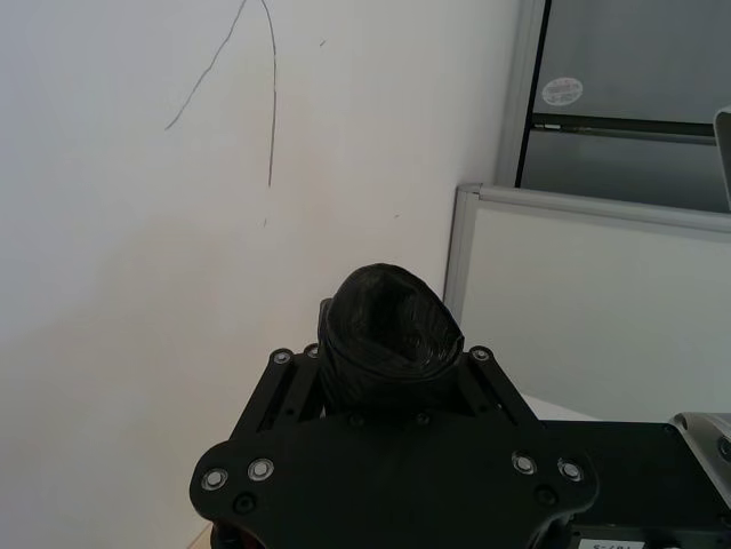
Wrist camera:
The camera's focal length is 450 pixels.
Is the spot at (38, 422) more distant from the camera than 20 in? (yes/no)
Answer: No
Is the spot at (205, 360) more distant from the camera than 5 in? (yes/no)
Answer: Yes
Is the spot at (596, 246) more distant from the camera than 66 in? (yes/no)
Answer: No
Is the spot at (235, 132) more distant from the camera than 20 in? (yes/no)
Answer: No
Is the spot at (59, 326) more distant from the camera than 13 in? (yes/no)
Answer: No
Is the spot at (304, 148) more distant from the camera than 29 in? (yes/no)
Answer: No
